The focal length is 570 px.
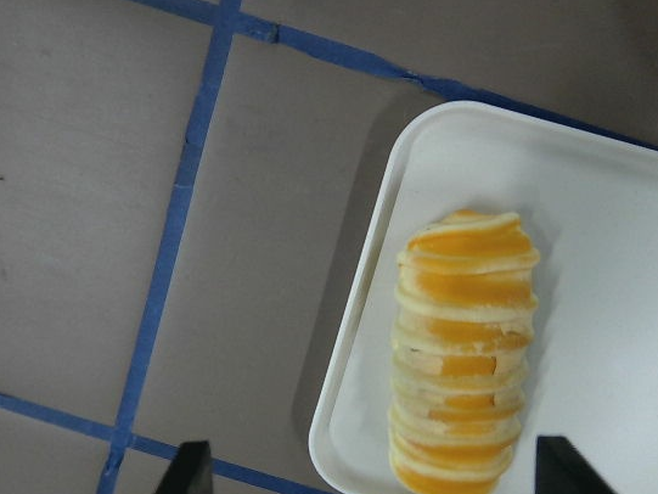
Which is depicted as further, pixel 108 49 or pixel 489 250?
pixel 108 49

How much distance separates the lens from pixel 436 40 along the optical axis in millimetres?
259

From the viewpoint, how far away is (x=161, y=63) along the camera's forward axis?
0.27 meters

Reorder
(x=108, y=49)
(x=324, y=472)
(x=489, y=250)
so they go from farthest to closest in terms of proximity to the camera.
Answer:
1. (x=324, y=472)
2. (x=108, y=49)
3. (x=489, y=250)

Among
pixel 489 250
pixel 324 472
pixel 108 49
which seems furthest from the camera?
pixel 324 472

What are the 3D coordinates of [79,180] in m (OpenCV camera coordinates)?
(-0.125, -0.033, 0.283)

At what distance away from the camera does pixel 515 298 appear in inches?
9.75

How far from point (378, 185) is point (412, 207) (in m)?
0.02

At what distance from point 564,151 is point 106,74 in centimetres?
22.0

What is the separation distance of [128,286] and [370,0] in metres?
0.19

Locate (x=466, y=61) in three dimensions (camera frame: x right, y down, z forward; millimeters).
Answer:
(63, -85, 260)

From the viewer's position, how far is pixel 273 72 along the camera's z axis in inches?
10.46

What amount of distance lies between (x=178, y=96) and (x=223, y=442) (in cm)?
18.9

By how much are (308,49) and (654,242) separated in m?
0.19

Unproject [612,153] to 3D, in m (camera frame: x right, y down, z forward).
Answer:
(0.132, -0.044, 0.264)

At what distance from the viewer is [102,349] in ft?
1.01

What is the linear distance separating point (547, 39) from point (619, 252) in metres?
0.11

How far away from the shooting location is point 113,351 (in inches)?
12.08

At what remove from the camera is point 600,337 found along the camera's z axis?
11.39 inches

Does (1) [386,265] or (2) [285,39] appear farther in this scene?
(1) [386,265]

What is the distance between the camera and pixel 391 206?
276mm

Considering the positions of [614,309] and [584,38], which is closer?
[584,38]

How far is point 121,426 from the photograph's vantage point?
319 millimetres
